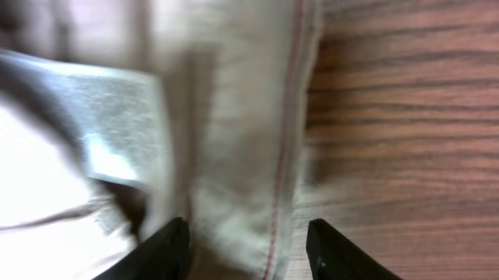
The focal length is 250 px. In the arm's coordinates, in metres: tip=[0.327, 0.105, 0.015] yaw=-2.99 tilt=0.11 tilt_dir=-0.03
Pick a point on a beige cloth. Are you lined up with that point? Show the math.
Beige cloth: at (226, 49)
Going straight down, the gripper lands at: (249, 213)
Offset right in the image: about -0.009 m
Offset up in the image: about 0.064 m
Image right, in the arm's axes = (cos(yaw), sin(yaw)) = (cos(-2.99), sin(-2.99)) = (-0.989, -0.151)
Image up, in the arm's axes = (-sin(yaw), cos(yaw)) = (0.151, -0.989)
Move = offset right * image right + offset up * image up = -0.009 * (-0.989, -0.151) + 0.064 * (0.151, -0.989) = (0.019, -0.062) m
Target = tip + move = (0.327, 0.105) + (0.019, -0.062) = (0.346, 0.043) m
Length of the move = sqrt(0.019^2 + (-0.062)^2) = 0.065 m
Lined up (within 0.02 m)? 0.065 >= 0.02, so no
